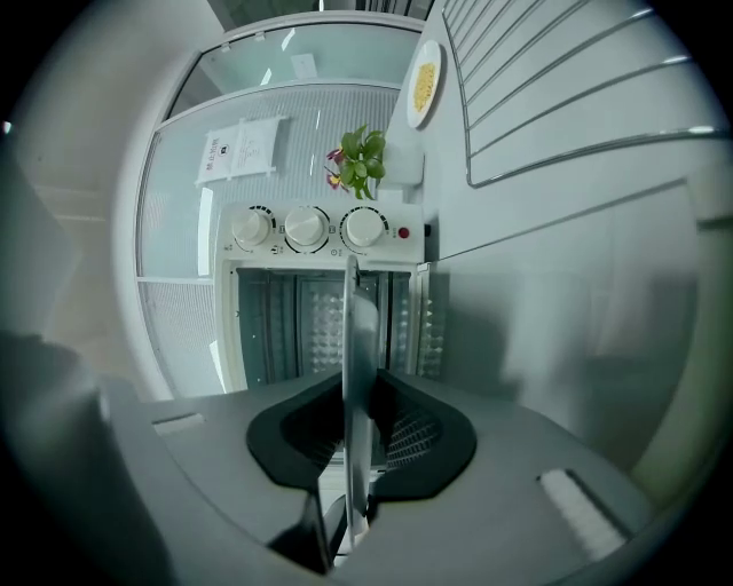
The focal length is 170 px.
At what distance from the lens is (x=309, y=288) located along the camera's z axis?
1.355 feet

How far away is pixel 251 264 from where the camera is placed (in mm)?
174

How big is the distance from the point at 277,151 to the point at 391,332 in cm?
91.3

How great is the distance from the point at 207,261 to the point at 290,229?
0.903 meters

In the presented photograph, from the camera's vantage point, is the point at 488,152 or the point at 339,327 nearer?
the point at 488,152

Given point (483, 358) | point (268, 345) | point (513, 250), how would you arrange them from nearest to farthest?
point (513, 250)
point (483, 358)
point (268, 345)

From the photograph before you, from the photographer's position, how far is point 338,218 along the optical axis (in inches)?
6.91

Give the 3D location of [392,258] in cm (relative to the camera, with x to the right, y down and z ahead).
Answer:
(2.6, -3.3, 18.4)

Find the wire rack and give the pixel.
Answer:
(575,97)

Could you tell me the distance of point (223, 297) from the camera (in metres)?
0.167

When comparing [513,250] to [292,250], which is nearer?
[513,250]

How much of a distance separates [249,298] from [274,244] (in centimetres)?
8.7

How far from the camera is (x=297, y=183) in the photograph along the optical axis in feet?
2.189

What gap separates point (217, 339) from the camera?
16.5 centimetres

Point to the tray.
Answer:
(356, 354)

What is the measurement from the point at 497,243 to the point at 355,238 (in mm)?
122

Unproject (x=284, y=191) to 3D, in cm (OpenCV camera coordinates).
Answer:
(-37.1, -43.0, 66.9)

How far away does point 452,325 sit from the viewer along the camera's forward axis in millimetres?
164

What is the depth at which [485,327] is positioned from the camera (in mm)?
119
